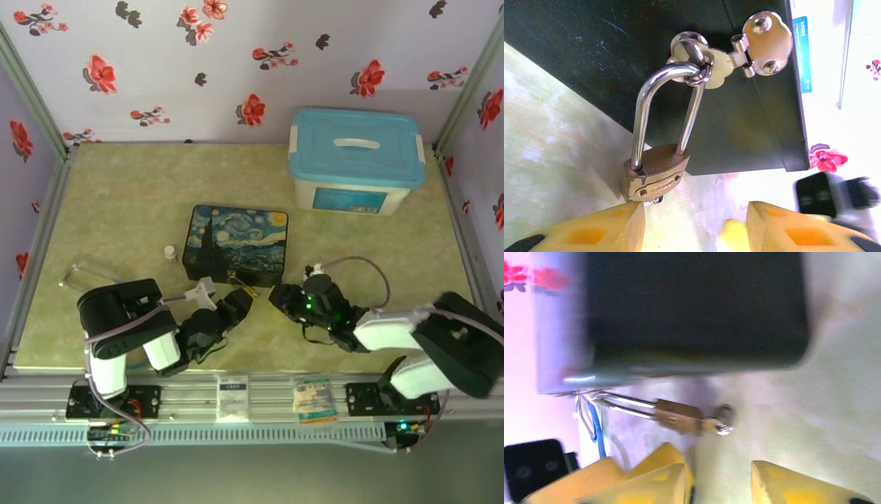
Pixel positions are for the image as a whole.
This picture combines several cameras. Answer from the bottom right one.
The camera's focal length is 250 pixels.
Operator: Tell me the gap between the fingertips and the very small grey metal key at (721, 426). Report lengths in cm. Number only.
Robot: 6.0
